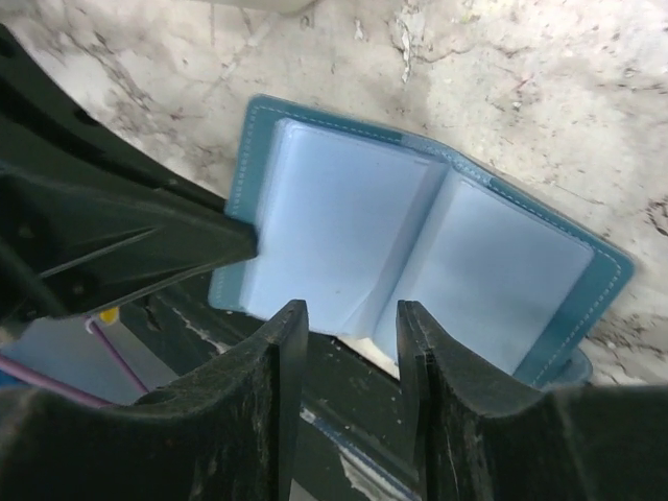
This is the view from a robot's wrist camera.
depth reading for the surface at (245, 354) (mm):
99
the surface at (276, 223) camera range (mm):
182
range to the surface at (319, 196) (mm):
175
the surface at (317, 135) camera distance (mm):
160
